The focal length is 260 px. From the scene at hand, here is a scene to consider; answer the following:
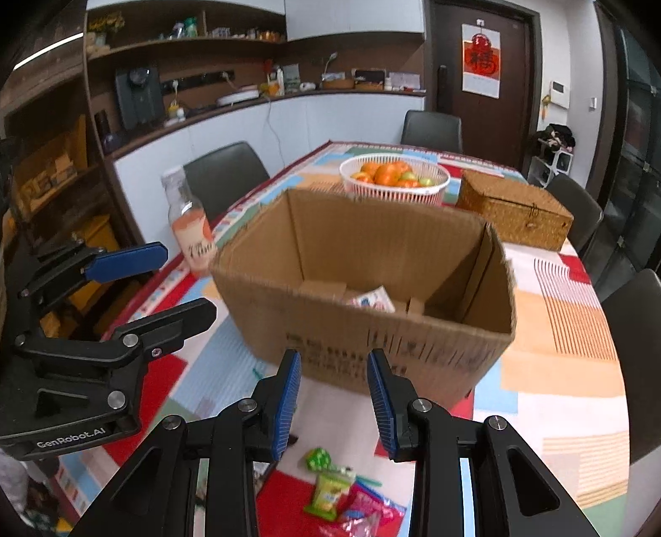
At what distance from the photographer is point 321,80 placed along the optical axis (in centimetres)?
183.9

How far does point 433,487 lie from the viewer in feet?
0.128

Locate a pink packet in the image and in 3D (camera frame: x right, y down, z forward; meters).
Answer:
(372, 504), at (0.036, 0.202, 0.153)

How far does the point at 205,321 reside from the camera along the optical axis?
11.8 centimetres

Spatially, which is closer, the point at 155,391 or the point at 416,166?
the point at 155,391

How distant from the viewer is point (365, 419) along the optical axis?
234 mm

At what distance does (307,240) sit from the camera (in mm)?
337

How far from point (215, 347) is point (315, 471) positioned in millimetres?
207

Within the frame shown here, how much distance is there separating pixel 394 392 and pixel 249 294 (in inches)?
5.78

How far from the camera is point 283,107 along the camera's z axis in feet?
5.020

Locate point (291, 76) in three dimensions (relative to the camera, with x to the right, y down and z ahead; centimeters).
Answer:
(-35.8, -177.9, 189.4)

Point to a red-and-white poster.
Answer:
[481,59]

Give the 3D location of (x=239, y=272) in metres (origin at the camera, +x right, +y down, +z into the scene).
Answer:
(-0.088, 0.003, 0.242)

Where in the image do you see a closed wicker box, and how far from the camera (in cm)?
(515, 216), 41.4 cm

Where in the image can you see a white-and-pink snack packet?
(372, 300)

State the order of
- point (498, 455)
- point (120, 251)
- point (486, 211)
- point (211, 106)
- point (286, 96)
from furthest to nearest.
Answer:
point (286, 96)
point (211, 106)
point (486, 211)
point (120, 251)
point (498, 455)

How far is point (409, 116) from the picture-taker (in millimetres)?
1437

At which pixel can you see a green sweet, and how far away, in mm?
[319, 458], 189 mm

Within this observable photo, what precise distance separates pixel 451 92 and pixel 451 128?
77.1 centimetres

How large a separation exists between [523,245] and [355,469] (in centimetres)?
52.6

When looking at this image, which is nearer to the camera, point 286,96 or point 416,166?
point 416,166

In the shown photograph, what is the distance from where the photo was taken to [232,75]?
57.97 inches

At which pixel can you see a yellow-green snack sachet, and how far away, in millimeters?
(330, 493), 167 millimeters
